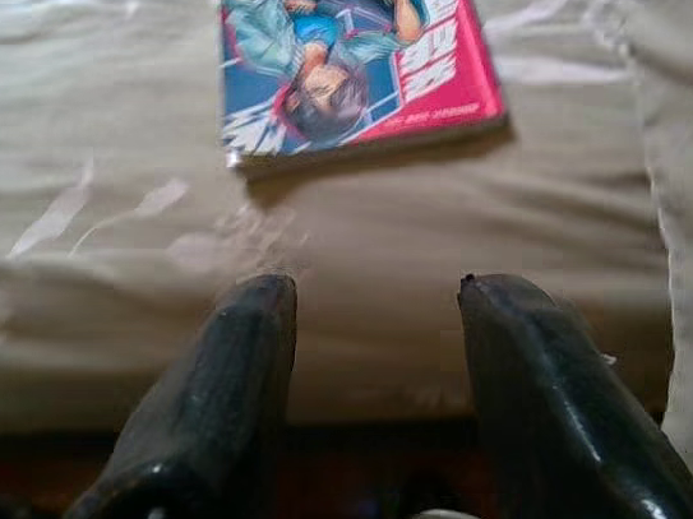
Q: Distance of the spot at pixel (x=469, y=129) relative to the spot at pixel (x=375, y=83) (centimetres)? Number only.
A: 5
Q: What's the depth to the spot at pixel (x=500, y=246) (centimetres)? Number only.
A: 22
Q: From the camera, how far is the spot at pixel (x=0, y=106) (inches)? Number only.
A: 12
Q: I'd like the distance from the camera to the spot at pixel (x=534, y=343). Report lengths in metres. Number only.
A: 0.07
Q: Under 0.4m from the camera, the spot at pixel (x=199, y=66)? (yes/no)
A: Yes
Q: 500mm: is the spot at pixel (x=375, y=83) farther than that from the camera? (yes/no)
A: No
